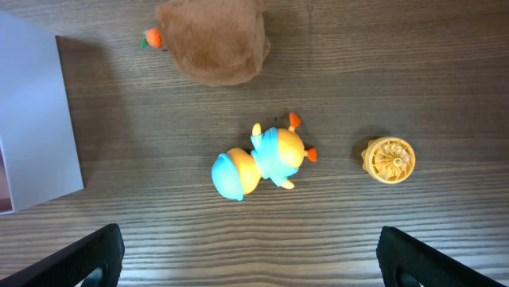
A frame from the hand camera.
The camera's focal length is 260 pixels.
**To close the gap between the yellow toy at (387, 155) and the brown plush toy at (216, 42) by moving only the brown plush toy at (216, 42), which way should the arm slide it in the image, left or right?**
right

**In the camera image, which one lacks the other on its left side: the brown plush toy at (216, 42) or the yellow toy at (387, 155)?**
the brown plush toy

